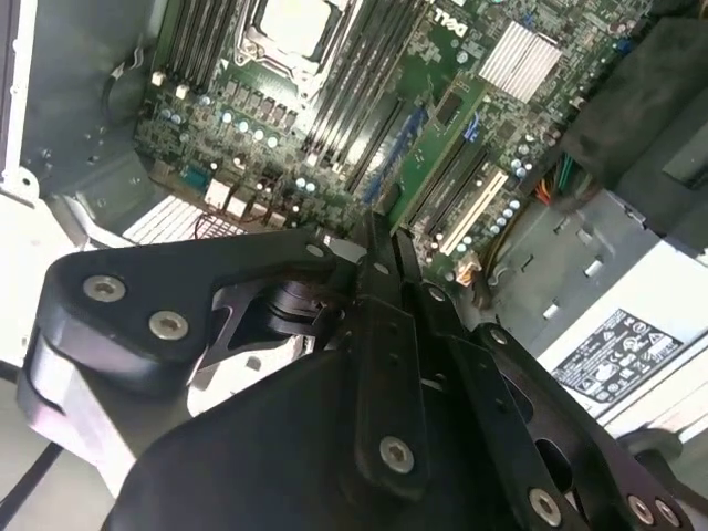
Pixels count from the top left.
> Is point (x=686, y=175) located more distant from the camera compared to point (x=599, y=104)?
no
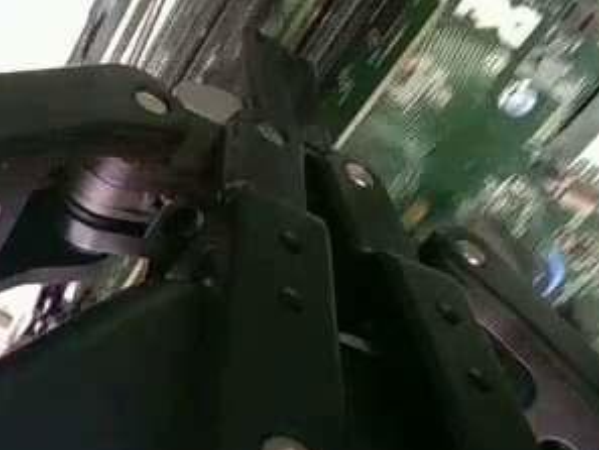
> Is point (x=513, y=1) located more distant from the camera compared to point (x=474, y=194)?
no
